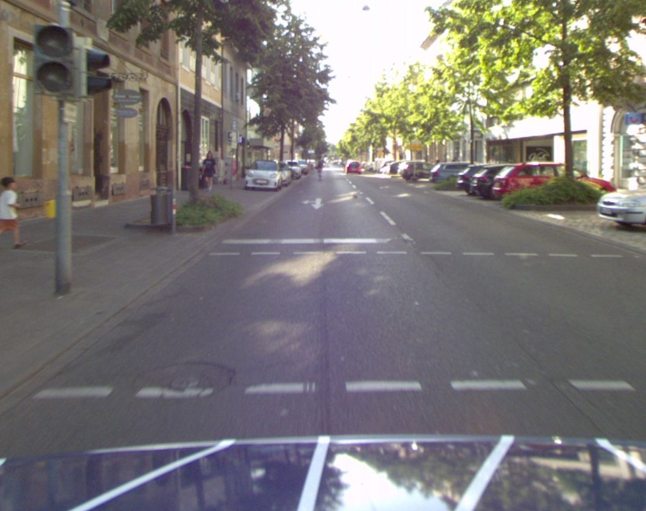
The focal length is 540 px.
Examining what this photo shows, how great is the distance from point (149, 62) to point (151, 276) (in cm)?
1321

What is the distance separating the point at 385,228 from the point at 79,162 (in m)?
8.36

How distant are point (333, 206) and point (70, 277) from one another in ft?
39.1

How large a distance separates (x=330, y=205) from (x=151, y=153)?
22.0 feet

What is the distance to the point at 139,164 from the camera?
716 inches

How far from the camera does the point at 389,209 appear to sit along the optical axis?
17684 mm

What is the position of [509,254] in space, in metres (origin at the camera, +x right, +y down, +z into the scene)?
(3.37, -0.06, 9.92)

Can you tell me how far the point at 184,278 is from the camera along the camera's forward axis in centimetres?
810

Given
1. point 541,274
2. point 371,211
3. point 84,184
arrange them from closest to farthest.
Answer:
point 541,274, point 84,184, point 371,211

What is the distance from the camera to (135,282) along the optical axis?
24.8 feet

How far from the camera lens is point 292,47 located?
34.0 metres

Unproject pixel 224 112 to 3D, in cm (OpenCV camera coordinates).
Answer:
(-604, -880, 3222)

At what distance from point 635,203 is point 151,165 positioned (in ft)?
50.0

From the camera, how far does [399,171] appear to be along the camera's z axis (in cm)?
4803

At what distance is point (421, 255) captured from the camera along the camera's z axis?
379 inches

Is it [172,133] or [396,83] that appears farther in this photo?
[396,83]

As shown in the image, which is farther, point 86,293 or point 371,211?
point 371,211

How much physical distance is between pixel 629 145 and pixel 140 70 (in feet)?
67.8

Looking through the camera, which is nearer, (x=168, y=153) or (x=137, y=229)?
(x=137, y=229)

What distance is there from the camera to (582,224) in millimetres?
13937

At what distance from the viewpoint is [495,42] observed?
15604 millimetres

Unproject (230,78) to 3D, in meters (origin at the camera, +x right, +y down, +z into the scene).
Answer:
(-6.09, -11.56, 34.15)

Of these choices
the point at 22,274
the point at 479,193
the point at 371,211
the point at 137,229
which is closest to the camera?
the point at 22,274
